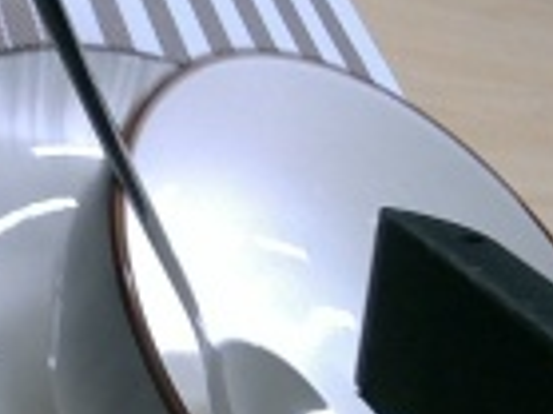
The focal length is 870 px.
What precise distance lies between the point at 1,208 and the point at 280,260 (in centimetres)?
6.4

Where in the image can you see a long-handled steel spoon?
(85, 109)

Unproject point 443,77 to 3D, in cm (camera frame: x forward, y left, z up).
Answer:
(40.0, -6.8, 5.5)

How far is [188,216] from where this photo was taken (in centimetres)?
17.1

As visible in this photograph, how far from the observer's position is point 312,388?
0.190 m

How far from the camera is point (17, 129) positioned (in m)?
0.197

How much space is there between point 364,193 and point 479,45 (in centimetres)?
26.6

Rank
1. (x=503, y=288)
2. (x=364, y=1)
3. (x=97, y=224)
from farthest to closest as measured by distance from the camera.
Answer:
(x=364, y=1)
(x=97, y=224)
(x=503, y=288)

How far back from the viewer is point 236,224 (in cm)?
18.2

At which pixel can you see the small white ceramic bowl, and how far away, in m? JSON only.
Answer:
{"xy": [320, 332], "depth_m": 0.194}

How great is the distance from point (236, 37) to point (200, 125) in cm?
16.6

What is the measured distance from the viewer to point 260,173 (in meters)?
0.183

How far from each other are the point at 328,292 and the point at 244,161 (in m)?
0.037

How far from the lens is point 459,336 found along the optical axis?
94 mm

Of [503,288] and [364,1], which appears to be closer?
[503,288]

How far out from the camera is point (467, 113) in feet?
1.287

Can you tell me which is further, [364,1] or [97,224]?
[364,1]

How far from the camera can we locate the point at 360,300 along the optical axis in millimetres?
198

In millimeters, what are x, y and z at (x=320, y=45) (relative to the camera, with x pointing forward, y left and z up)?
(355, -15, 63)
